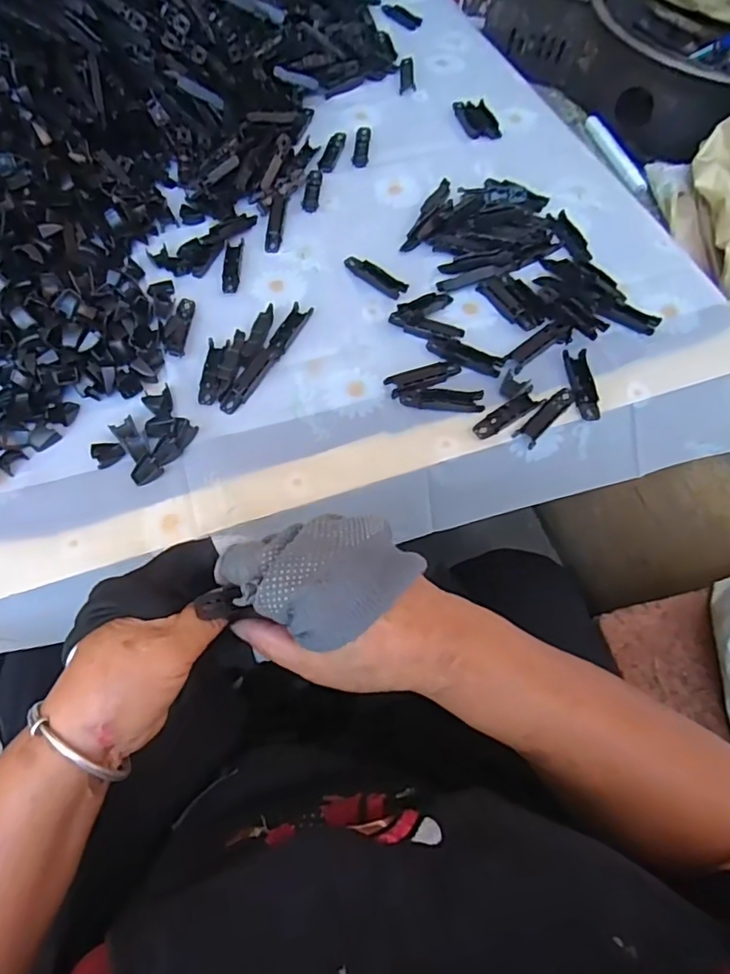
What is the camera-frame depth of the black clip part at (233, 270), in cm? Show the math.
Edge pixels: (234, 244), (229, 294)
Physical size across the view ≈ 4.7 cm
Size in the image = √((234 − 229)² + (294 − 244)²) = 50 px
Focal length ≈ 580 px
Distance from the camera = focal length × physical size ÷ size in the image = 580 × 4.7 ÷ 50 = 54.5 cm
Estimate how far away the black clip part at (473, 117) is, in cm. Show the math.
Edge pixels: (452, 104), (501, 136)
Physical size across the view ≈ 6.5 cm
Size in the image = √((501 − 452)² + (136 − 104)²) = 59 px
Distance from the camera = focal length × physical size ÷ size in the image = 580 × 6.5 ÷ 59 = 63.9 cm
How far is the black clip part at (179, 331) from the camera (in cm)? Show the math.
Edge pixels: (184, 298), (169, 355)
Physical size across the view ≈ 5.2 cm
Size in the image = √((184 − 169)² + (355 − 298)²) = 59 px
Distance from the camera = focal length × physical size ÷ size in the image = 580 × 5.2 ÷ 59 = 51.1 cm
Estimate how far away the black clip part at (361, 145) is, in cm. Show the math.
Edge pixels: (365, 126), (358, 168)
Physical size across the view ≈ 4.6 cm
Size in the image = √((365 − 358)² + (168 − 126)²) = 43 px
Distance from the camera = focal length × physical size ÷ size in the image = 580 × 4.6 ÷ 43 = 62.0 cm
